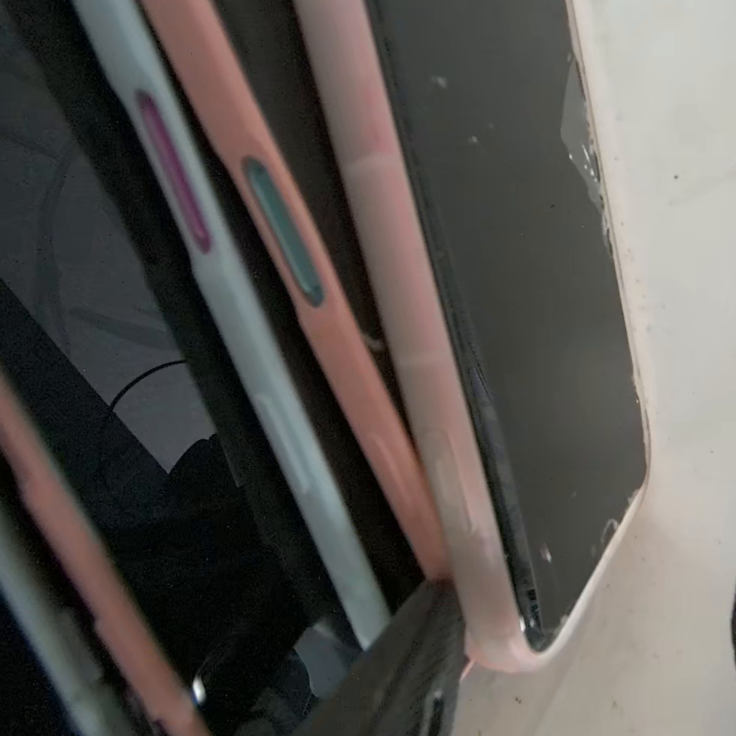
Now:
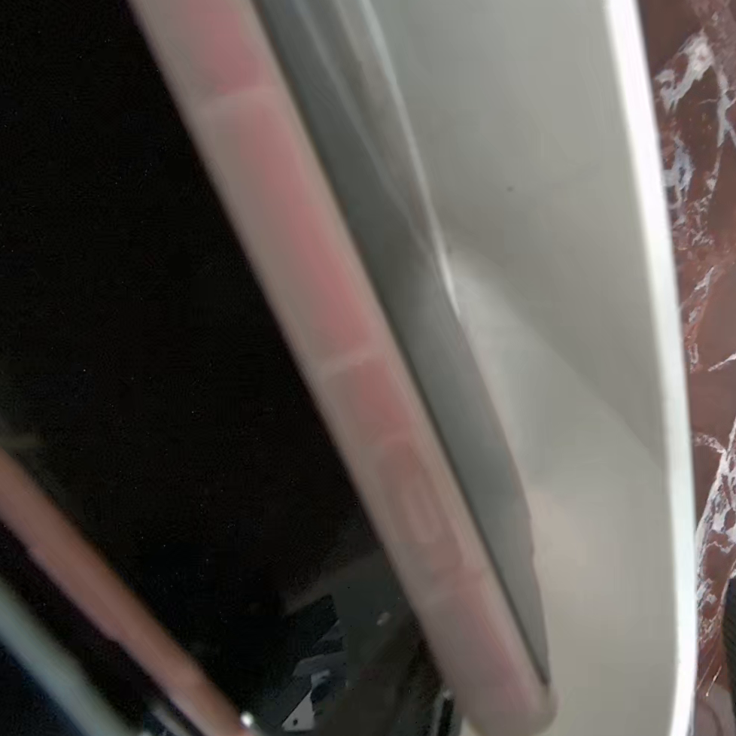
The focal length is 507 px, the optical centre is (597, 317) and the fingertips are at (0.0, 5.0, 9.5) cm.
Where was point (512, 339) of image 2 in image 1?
[654, 316]
